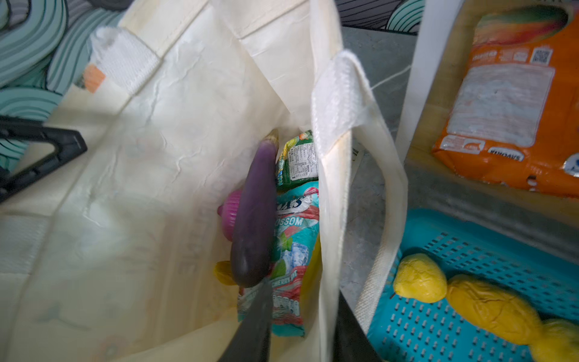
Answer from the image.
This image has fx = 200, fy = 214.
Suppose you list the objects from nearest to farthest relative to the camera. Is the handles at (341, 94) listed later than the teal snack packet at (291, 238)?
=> no
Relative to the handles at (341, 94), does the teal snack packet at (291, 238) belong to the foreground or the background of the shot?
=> the background
